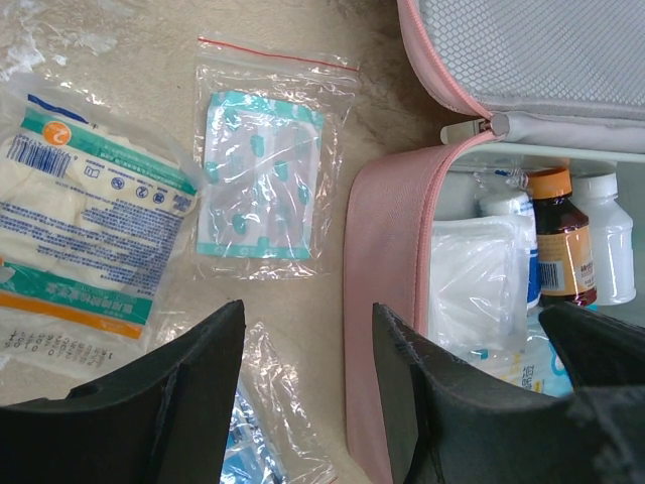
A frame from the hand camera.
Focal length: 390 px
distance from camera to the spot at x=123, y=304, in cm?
19.7 centimetres.
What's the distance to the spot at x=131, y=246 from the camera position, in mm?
That's 194 millimetres.
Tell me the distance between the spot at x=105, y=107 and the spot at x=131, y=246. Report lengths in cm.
roughly 6.8 centimetres
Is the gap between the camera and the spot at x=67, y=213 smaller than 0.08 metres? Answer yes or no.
no
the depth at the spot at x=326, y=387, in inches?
10.0 inches or so.
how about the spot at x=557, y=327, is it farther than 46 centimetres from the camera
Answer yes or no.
no
